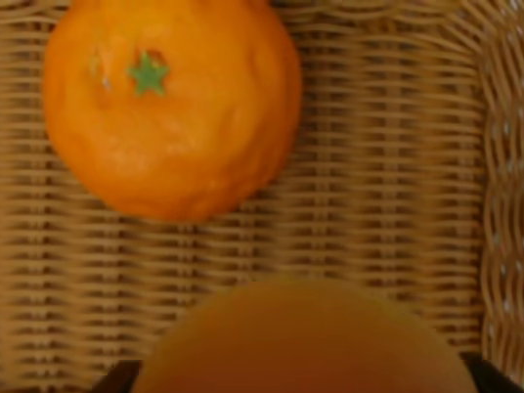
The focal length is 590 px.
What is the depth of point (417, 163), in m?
0.213
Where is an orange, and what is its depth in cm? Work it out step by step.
Location: (173, 104)
Opposite edges: (44, 110), (299, 110)
Size in the image = 299 - 44 = 255 px
True size ≈ 7.0 cm
Distance from the camera = focal length * true size / size in the image = 590 * 7.0 / 255 = 16.2 cm
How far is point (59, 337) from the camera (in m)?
0.208
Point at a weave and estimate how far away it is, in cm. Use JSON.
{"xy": [386, 195], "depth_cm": 21.2}
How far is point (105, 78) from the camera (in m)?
0.155
